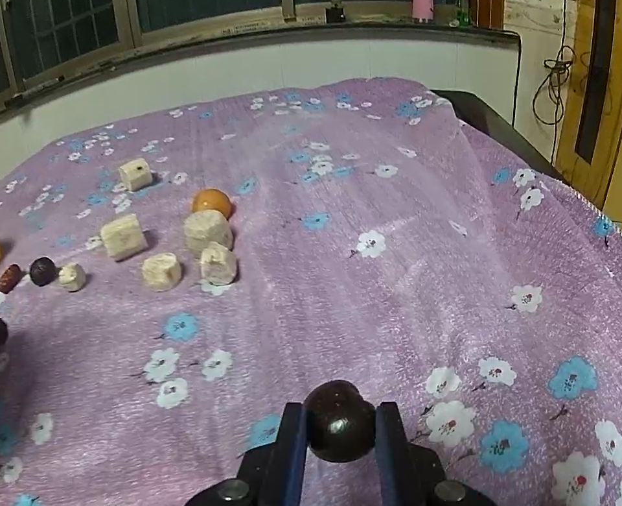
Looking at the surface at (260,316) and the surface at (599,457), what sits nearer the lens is the surface at (599,457).
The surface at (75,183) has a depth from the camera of 47.6 cm.
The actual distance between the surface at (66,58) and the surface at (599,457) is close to 197.4 cm.
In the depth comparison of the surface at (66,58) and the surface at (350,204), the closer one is the surface at (350,204).
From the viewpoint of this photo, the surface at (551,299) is 19.0 cm away.
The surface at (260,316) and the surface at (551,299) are 16.5 cm apart.
